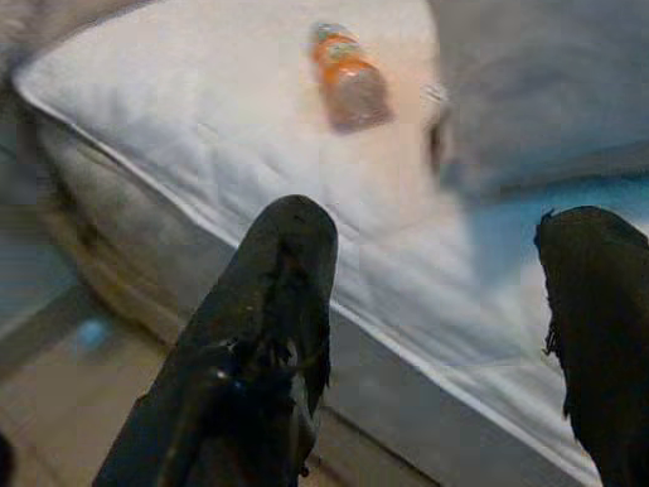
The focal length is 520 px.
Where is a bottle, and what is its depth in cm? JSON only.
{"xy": [345, 83], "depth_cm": 44.4}
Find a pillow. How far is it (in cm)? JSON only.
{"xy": [625, 32], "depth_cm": 29.1}
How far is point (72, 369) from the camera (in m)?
0.858
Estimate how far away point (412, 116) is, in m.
0.452
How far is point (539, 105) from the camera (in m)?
0.294
